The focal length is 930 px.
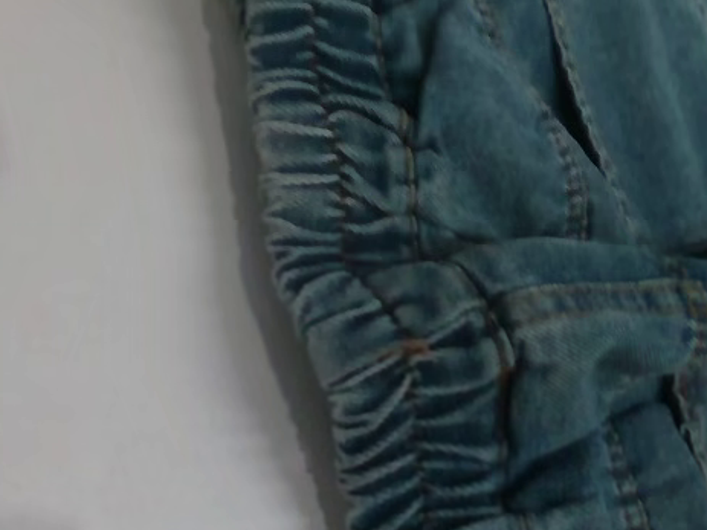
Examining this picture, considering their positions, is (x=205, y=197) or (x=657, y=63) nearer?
(x=205, y=197)

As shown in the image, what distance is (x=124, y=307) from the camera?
0.197m

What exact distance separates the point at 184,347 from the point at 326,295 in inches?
1.29

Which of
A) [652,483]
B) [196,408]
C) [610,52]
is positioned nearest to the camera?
[196,408]

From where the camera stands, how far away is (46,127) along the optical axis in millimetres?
197

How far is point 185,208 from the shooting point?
0.212 meters

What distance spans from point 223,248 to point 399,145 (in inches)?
2.03

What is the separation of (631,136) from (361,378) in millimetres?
165

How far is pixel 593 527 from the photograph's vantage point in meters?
0.242

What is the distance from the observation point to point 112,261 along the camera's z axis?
0.198m

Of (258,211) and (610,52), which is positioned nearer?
(258,211)

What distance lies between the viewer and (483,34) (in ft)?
0.893

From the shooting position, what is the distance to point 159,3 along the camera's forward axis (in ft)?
0.733

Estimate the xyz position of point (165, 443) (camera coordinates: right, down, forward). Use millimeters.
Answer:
(-38, 37, 194)

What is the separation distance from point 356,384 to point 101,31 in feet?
0.320

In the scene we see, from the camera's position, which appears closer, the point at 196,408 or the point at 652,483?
the point at 196,408

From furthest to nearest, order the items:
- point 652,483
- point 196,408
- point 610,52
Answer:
point 610,52, point 652,483, point 196,408

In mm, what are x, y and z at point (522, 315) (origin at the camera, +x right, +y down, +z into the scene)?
(41, 12, 221)

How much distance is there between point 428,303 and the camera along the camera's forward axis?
8.46 inches

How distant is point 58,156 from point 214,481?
0.076 m

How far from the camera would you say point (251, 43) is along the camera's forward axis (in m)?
0.220

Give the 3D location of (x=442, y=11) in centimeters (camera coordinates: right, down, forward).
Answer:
(2.5, -7.1, 26.0)

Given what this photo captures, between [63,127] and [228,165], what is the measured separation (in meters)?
0.039
